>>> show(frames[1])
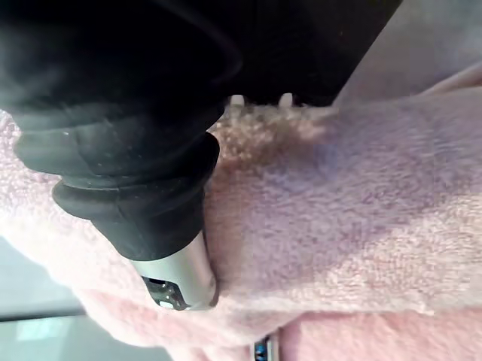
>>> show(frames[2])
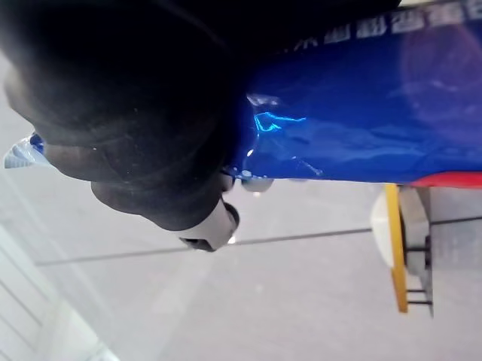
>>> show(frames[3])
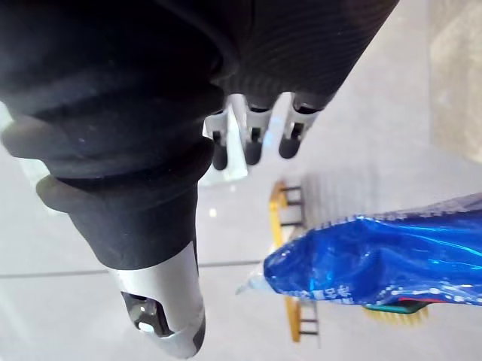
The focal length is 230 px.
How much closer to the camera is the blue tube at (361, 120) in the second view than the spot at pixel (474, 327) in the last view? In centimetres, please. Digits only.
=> 40.1
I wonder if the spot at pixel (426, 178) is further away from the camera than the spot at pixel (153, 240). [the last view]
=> Yes.
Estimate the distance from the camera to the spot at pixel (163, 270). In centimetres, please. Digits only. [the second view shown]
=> 84.8
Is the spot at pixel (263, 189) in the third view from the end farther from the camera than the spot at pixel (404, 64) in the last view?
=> No.
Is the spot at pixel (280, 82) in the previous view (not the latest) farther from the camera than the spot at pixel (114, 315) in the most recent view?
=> No.
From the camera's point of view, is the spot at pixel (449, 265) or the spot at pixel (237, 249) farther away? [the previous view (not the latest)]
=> spot at pixel (237, 249)
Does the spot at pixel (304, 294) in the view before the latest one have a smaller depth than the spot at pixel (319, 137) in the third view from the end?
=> No.
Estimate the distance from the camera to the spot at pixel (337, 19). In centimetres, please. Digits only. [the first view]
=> 9.0
